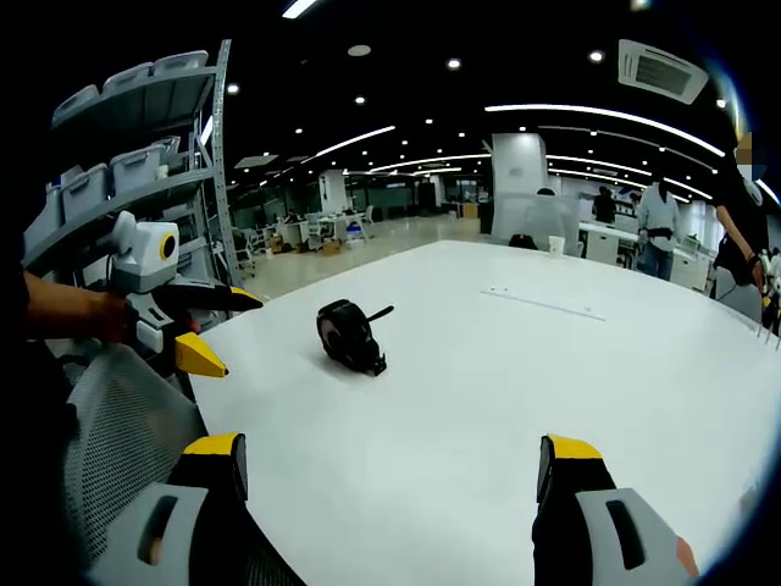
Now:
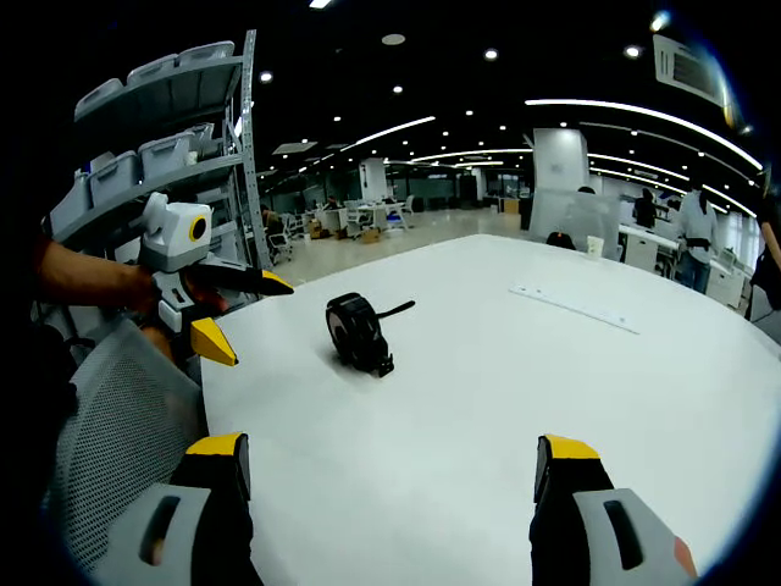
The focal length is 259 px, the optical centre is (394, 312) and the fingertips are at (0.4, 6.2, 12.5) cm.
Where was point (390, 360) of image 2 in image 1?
[382, 359]
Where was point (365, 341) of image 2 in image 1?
[358, 343]
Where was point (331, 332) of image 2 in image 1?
[322, 338]
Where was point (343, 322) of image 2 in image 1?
[337, 327]
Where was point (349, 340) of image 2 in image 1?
[343, 343]
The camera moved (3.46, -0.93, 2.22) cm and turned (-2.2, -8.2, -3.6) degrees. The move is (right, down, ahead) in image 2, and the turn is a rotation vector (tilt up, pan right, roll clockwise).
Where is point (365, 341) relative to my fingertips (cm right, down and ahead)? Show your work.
Match in image 1: (358, 343)
Lens distortion: small
With the camera's turn undone = (358, 343) rotated by (2.2, 8.2, 3.6) degrees = (394, 332)
Disparity in x = 394 - 365 = 29 px
Pixels from centre = 394 - 394 = 0 px
Depth = (focal length * move right - pixels from centre * move ahead) / disparity = (259 * 3.46 - 0 * 2.22) / 29 = (896.14 - 0) / 29 = 896.14 / 29 = 30.9 cm
Right of the camera = (x - centre x) * depth / focal length = (365 - 394) * 30.9 / 259 = -3.5 cm
Down from the camera = (y - centre y) * depth / focal length = (341 - 312) * 30.9 / 259 = 3.5 cm
From the fingertips = (right, down, depth) - fingertips = (-3.5, 3.5, 30.9) - (0.4, 6.2, 12.5) = (-3.9, -2.7, 18.4) cm
Between the fingers? no
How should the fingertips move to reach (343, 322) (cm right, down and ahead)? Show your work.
Match in image 1: (337, 327)
Lens distortion: small
With the camera's turn undone = (337, 327) rotated by (2.2, 8.2, 3.6) degrees = (374, 314)
Disparity in x = 374 - 343 = 31 px
Pixels from centre = 374 - 394 = -20 px
Depth = (focal length * move right - pixels from centre * move ahead) / disparity = (259 * 3.46 - (-20) * 2.22) / 31 = (896.14 - (-44.4)) / 31 = 940.54 / 31 = 30.3 cm
Right of the camera = (x - centre x) * depth / focal length = (343 - 394) * 30.3 / 259 = -6.0 cm
Down from the camera = (y - centre y) * depth / focal length = (322 - 312) * 30.3 / 259 = 1.2 cm
From the fingertips = (right, down, depth) - fingertips = (-6.0, 1.2, 30.3) - (0.4, 6.2, 12.5) = (-6.4, -5.0, 17.8) cm
Between the fingers? no
